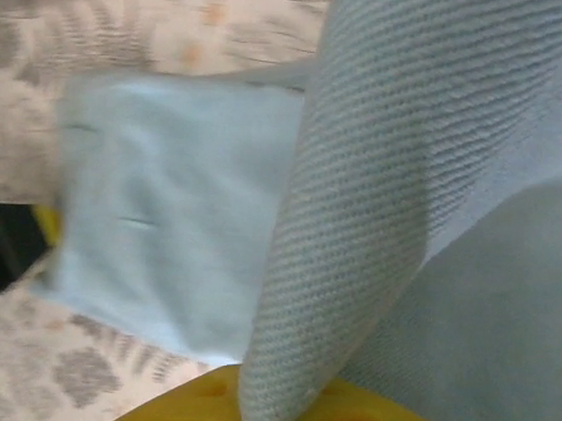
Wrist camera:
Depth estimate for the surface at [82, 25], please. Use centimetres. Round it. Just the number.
41
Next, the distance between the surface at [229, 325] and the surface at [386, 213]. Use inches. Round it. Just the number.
11
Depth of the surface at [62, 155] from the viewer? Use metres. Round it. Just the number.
0.42
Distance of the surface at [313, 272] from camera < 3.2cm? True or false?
False
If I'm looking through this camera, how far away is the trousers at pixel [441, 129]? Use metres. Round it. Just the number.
0.06
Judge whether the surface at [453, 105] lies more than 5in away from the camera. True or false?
False
